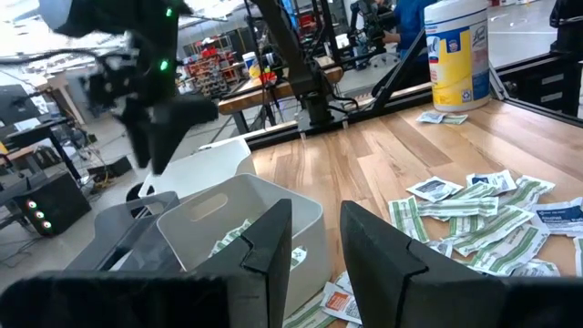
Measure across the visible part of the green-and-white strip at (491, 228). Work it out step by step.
Physical size ≈ 2.2 cm
Opposite edges: (487, 221), (498, 240)
Size in the image = sqrt((498 - 487)^2 + (240 - 221)^2) = 22 px
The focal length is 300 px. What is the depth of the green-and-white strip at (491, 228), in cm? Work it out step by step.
Distance from the camera = focal length * physical size / size in the image = 300 * 2.2 / 22 = 30.0 cm
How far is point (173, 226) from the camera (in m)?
0.375
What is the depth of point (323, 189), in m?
0.459
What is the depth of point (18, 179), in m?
2.834
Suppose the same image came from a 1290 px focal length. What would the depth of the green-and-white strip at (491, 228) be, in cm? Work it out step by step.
Distance from the camera = focal length * physical size / size in the image = 1290 * 2.2 / 22 = 129.0 cm
